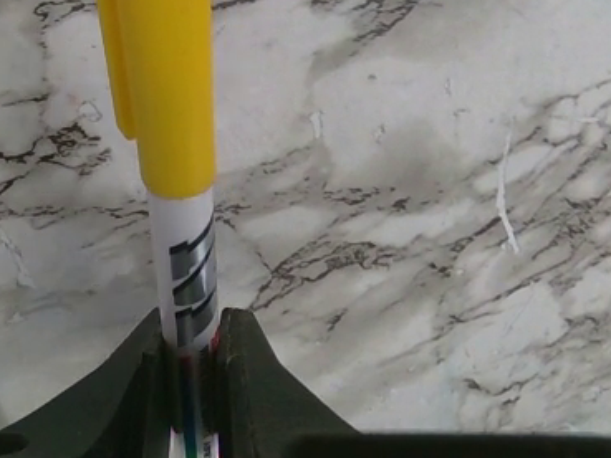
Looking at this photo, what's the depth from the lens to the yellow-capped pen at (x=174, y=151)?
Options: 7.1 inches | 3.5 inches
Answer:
3.5 inches
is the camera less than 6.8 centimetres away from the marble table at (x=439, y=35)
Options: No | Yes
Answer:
No
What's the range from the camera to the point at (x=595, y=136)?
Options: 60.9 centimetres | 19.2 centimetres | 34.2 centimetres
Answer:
19.2 centimetres
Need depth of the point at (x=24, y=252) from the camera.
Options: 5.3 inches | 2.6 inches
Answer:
5.3 inches
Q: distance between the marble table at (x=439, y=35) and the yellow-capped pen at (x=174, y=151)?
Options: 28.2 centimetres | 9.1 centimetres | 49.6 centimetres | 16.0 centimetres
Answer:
9.1 centimetres
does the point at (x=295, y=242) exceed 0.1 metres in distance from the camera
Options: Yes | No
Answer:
Yes
